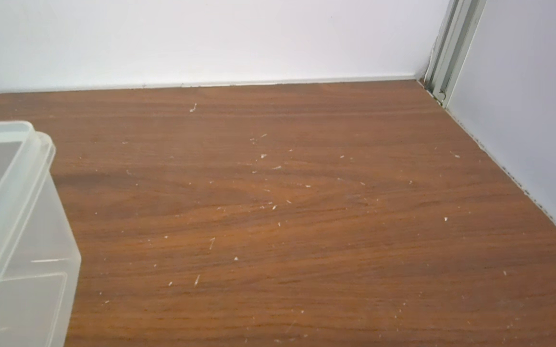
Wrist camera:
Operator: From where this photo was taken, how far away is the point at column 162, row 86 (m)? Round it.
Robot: Approximately 0.45 m.
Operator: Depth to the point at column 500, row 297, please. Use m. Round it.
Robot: I'd estimate 0.23 m.
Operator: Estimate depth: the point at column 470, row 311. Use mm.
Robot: Its depth is about 216 mm.
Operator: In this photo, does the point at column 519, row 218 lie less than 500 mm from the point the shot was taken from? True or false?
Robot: true
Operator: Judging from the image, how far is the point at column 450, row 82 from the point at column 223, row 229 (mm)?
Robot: Just about 384 mm.
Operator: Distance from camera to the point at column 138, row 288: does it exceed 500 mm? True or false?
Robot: false
